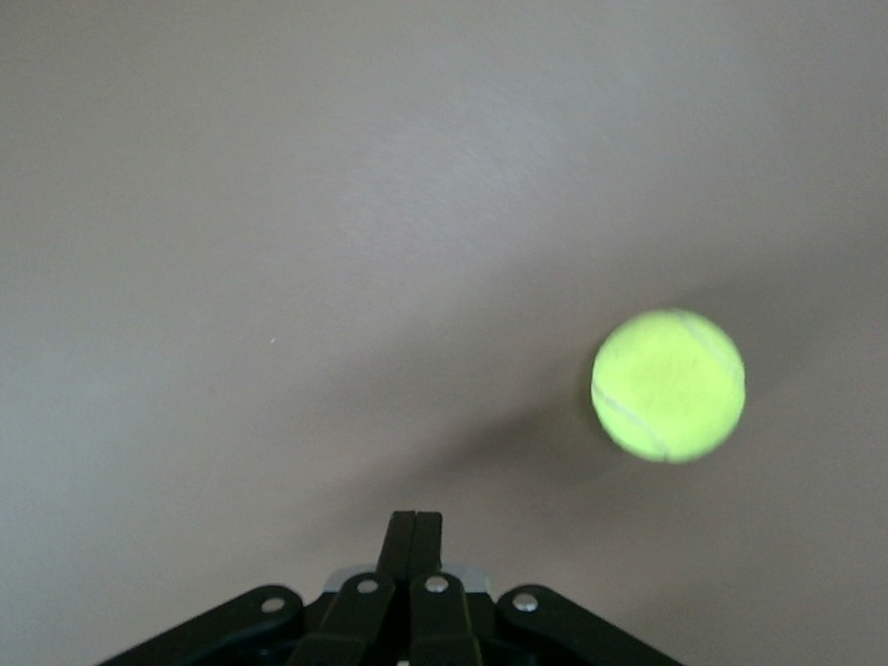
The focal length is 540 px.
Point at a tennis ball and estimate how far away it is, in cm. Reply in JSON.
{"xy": [668, 371], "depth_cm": 21.5}
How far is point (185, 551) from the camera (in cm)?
29.2
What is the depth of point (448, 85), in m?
0.24
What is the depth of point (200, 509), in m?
0.29
